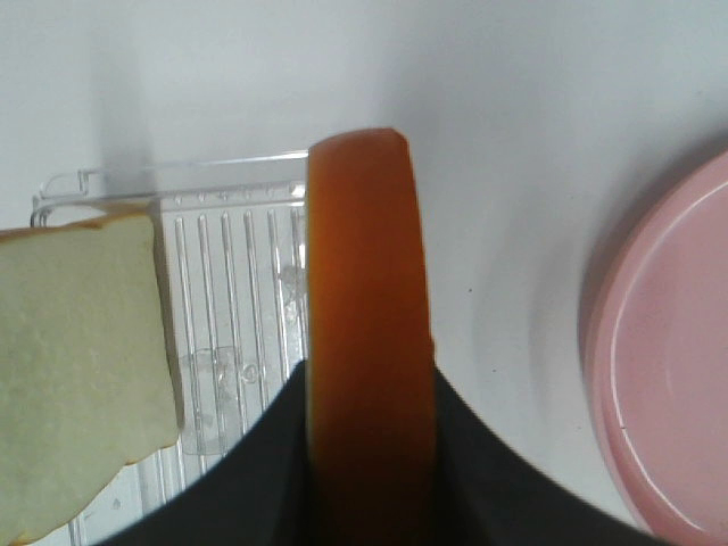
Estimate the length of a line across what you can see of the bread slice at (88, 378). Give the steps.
True size ≈ 10.5 cm
Opposite edges: (88, 221), (88, 501)
Apparent size = 501 - 221 = 280 px
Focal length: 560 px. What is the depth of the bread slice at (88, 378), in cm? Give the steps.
Depth = focal length × true size / apparent size = 560 × 10.5 / 280 = 21.0 cm
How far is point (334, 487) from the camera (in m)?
0.07
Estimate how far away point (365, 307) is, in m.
0.08
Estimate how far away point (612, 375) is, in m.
0.25
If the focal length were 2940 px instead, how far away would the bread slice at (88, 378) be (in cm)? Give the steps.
Depth = focal length × true size / apparent size = 2940 × 10.5 / 280 = 110.2 cm
